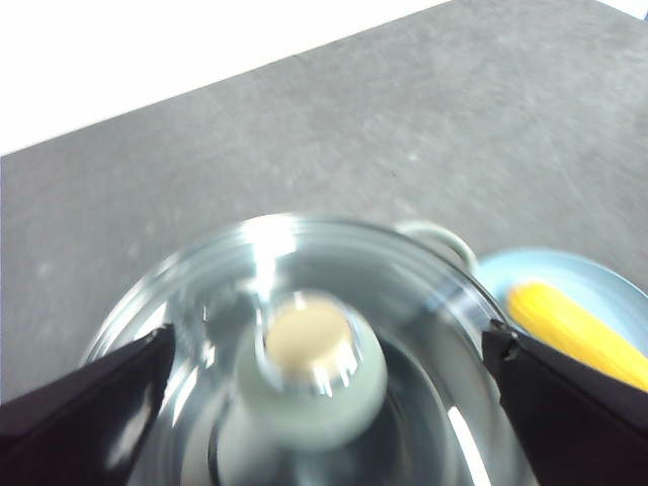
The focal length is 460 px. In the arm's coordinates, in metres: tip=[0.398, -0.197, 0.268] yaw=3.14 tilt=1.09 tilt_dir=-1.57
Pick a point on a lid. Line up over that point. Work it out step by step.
Lid: at (441, 430)
Spot straight below the gripper: (334, 450)
Gap right in the image ~ 0.072 m
Gap up in the image ~ 0.045 m
Image right, in the arm's axes = (cos(yaw), sin(yaw)) = (cos(3.14), sin(3.14)) = (-1.000, 0.002)
Image up, in the arm's axes = (-sin(yaw), cos(yaw)) = (-0.002, -1.000)
Move = gap right * image right + gap up * image up = 0.072 * (-1.000, 0.002) + 0.045 * (-0.002, -1.000) = (-0.072, -0.045) m
Goal = tip + move = (0.398, -0.197) + (-0.072, -0.045) = (0.326, -0.242) m
Distance to move = sqrt((-0.072)**2 + (-0.045)**2) = 0.085 m
Lined up to begin with (within 0.02 m)? 0.085 >= 0.02, so no
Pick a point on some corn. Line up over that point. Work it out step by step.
Corn: at (539, 308)
Spot straight below the gripper: (334, 450)
Gap right in the image ~ 0.175 m
Gap up in the image ~ 0.153 m
Image right, in the arm's axes = (cos(yaw), sin(yaw)) = (cos(3.14), sin(3.14)) = (-1.000, 0.002)
Image up, in the arm's axes = (-sin(yaw), cos(yaw)) = (-0.002, -1.000)
Move = gap right * image right + gap up * image up = 0.175 * (-1.000, 0.002) + 0.153 * (-0.002, -1.000) = (-0.175, -0.153) m
Goal = tip + move = (0.398, -0.197) + (-0.175, -0.153) = (0.223, -0.350) m
Distance to move = sqrt((-0.175)**2 + (-0.153)**2) = 0.232 m
Lined up to begin with (within 0.02 m)? 0.232 >= 0.02, so no
